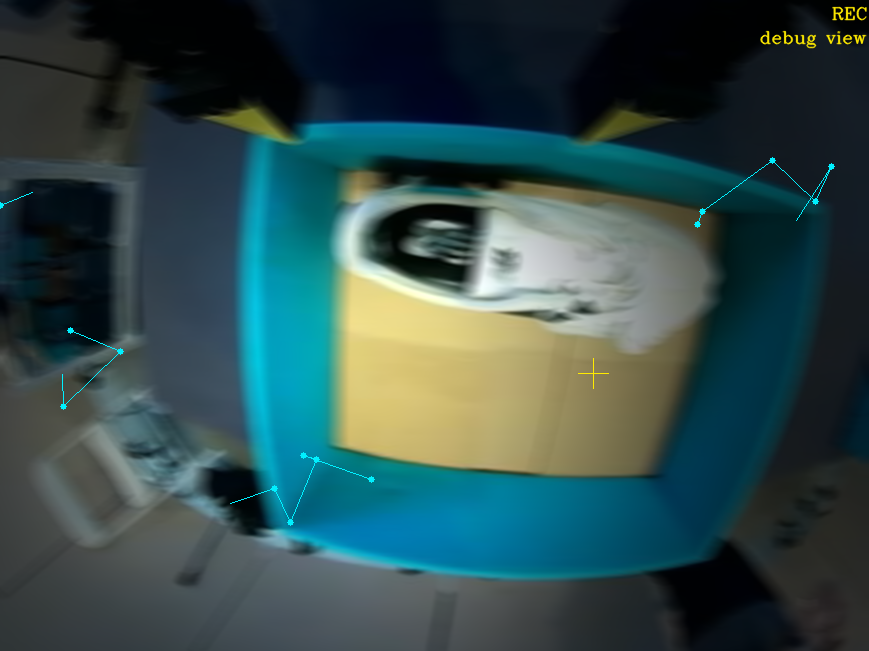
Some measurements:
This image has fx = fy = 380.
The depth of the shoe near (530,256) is 0.217 m.
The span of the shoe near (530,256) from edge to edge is 0.071 m.
